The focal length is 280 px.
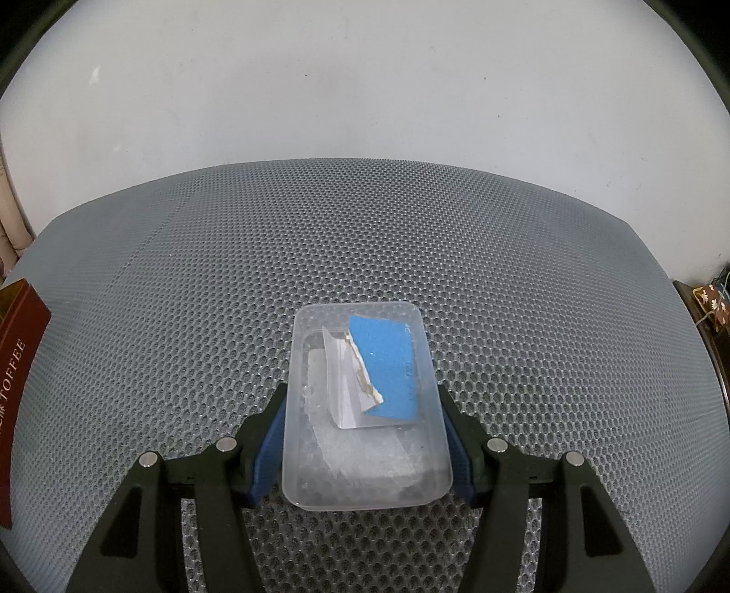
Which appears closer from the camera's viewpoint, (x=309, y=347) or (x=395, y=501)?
(x=395, y=501)

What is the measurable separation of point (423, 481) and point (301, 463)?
0.141 feet

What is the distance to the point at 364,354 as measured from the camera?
0.377 feet

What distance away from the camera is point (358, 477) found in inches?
3.34

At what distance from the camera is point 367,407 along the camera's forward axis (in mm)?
101

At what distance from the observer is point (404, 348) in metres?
0.116

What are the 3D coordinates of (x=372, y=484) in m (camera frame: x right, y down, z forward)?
(0.002, 0.061, 0.083)

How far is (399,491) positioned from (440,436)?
25mm

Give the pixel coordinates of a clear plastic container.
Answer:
(365, 411)

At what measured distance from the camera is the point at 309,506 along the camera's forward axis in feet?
0.254

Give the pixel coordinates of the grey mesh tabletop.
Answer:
(183, 273)

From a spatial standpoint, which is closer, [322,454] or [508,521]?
[508,521]

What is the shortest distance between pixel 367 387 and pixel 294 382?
3.0cm

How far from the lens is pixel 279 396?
104 millimetres

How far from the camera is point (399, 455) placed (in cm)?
9.0

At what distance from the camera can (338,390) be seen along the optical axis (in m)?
0.106

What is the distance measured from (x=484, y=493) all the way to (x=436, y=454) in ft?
0.098

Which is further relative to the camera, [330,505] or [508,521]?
[330,505]

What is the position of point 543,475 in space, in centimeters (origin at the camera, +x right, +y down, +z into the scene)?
(5.2, 4.9, 5.8)
